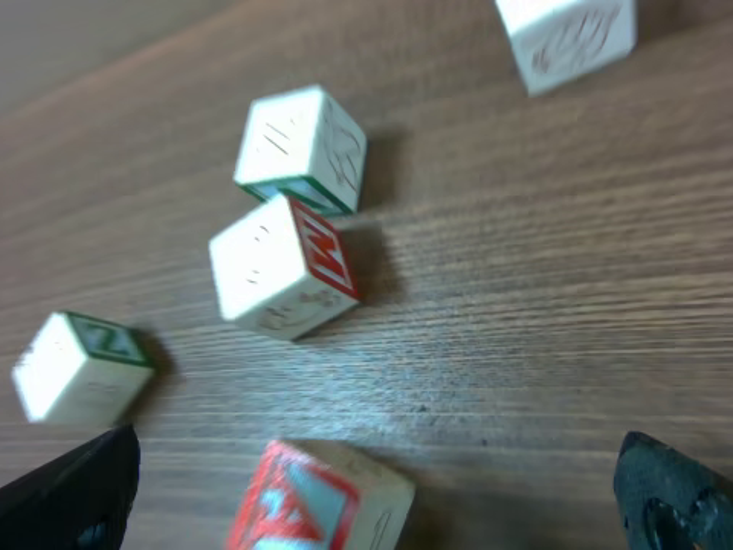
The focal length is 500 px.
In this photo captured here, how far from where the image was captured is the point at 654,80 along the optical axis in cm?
13.6

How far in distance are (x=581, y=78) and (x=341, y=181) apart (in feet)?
0.261

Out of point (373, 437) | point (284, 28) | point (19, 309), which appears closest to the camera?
point (373, 437)

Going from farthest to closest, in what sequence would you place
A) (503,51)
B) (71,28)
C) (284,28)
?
(71,28), (284,28), (503,51)

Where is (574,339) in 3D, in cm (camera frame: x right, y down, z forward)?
(5.3, 1.7, 12.5)

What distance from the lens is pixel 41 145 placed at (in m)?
0.310

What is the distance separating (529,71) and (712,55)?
48 millimetres

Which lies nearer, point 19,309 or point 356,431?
point 356,431

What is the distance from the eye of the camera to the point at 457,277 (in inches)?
5.75

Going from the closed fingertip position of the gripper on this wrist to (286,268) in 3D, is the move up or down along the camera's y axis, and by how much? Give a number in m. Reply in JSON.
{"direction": "up", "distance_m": 0.037}

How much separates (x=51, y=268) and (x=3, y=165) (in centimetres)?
12.4

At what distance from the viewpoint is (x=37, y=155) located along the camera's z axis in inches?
12.20

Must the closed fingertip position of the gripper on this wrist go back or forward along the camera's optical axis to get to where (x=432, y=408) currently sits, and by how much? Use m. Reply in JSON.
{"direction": "forward", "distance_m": 0.042}

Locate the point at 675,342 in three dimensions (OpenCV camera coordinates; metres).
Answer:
(0.073, 0.016, 0.114)

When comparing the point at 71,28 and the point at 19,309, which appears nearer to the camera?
the point at 19,309

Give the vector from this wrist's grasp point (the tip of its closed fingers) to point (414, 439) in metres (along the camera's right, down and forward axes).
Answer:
(0.012, 0.011, 0.042)

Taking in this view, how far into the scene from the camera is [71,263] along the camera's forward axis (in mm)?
251

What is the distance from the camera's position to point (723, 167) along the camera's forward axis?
0.120 m

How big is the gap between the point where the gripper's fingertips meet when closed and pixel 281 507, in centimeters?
3.7

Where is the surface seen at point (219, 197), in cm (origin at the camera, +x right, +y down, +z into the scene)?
(-6.2, -3.3, 21.0)

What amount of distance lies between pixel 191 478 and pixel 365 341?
0.079m

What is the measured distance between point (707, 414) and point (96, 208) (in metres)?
0.268

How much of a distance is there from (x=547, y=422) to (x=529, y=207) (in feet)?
0.196

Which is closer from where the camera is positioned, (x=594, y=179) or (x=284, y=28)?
(x=594, y=179)

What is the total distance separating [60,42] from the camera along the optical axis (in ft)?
1.053

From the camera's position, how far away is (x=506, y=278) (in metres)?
0.139

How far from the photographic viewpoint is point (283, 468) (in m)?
0.120
